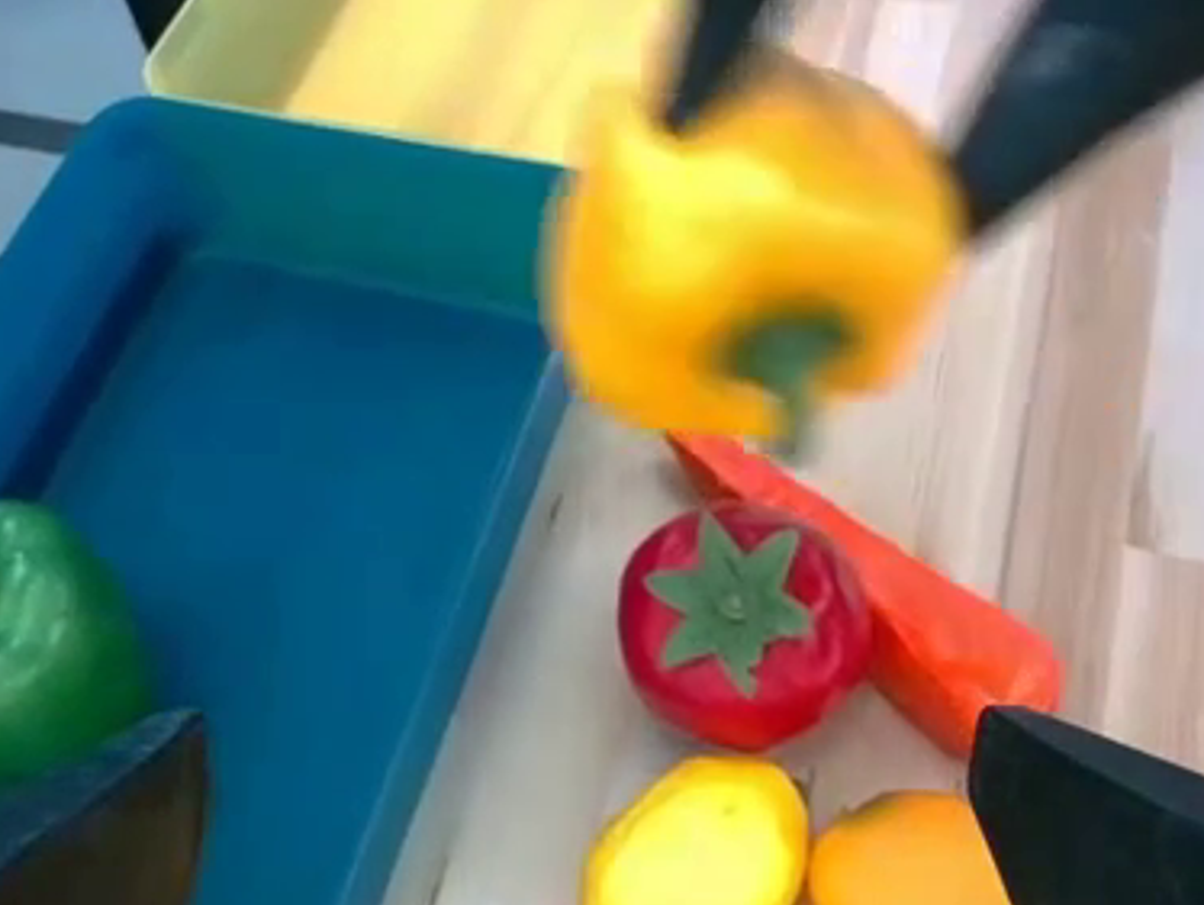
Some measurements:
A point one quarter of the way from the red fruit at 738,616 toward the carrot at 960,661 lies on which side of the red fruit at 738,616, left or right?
right
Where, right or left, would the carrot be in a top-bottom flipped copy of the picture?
right
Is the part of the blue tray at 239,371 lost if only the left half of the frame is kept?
no
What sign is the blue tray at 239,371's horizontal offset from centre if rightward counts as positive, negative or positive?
negative
